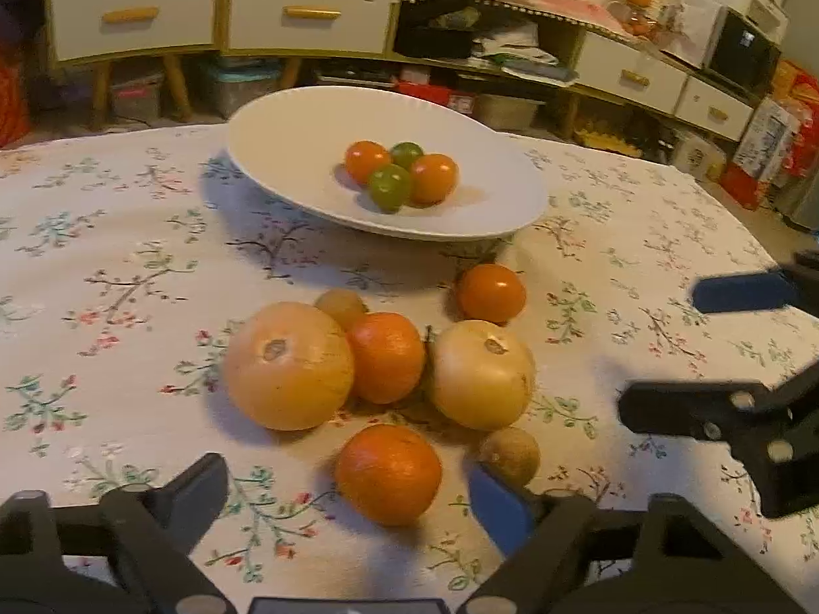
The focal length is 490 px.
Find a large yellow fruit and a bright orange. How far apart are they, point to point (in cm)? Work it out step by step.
Large yellow fruit: at (287, 366), depth ≈ 17.7 cm
Bright orange: at (389, 473), depth ≈ 16.3 cm
Offset across the image ≈ 5.1 cm
Depth offset = 17.7 − 16.3 = 1.4 cm
Total distance = √(offset across the image² + depth offset²) = √(5.1² + 1.4²) = 5.3 cm
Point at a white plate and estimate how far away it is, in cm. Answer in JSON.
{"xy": [287, 140], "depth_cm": 32.1}
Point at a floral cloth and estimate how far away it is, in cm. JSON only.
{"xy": [92, 283], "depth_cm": 23.5}
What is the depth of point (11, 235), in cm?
25.2
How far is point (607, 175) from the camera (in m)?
0.431
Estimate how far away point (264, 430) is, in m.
0.199
